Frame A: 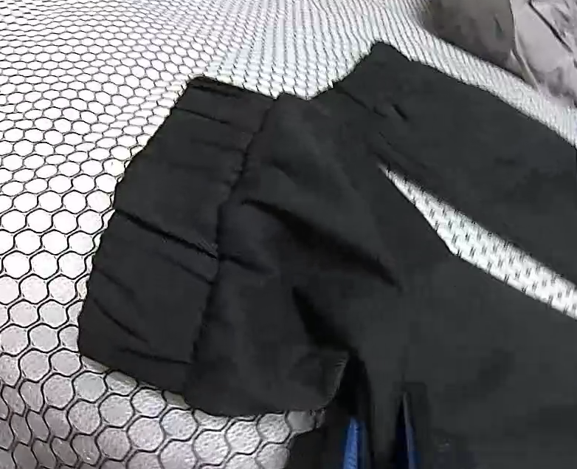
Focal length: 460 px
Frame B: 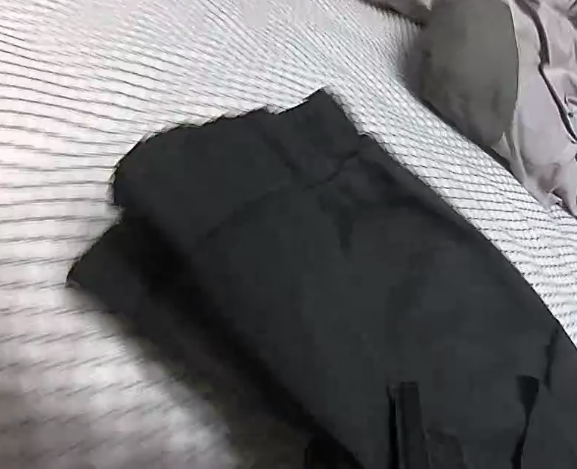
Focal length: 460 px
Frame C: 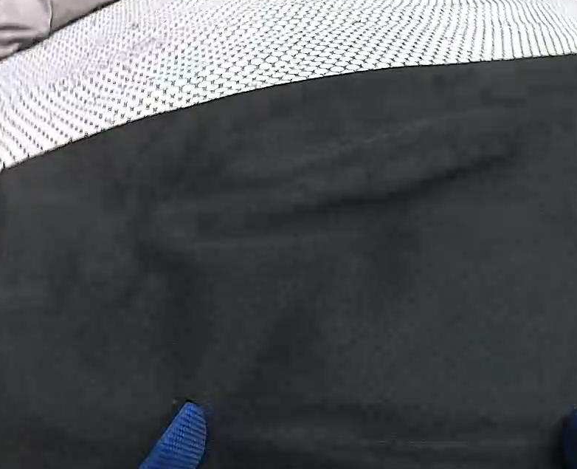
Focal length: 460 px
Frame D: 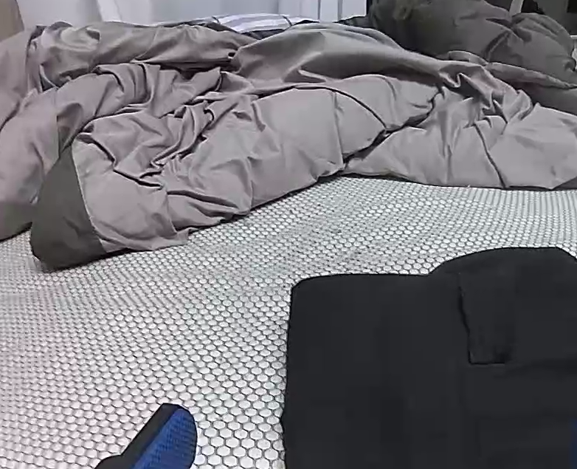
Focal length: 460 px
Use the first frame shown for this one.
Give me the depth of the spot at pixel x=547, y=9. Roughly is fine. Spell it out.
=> forty-six centimetres
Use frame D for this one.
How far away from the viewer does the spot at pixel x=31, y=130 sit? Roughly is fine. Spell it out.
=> seventy-two centimetres
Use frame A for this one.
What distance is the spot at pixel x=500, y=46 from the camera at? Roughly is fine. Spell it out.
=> forty-five centimetres
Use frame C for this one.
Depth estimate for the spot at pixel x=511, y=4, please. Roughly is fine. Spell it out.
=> fifty-four centimetres
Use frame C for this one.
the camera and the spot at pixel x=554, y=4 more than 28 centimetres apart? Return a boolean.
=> true
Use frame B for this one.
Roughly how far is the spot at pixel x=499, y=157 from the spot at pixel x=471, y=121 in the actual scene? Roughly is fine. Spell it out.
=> five centimetres
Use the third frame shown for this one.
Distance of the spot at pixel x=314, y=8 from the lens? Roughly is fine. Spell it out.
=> fifty-one centimetres
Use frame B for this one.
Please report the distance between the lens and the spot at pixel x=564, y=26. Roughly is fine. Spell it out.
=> forty-six centimetres
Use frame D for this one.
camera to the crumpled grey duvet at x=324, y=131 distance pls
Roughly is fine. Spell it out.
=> seventy-six centimetres
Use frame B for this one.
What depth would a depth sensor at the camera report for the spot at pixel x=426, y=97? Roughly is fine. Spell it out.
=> forty-two centimetres
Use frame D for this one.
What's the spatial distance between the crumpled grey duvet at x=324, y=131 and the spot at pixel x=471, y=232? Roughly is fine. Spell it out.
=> thirty centimetres
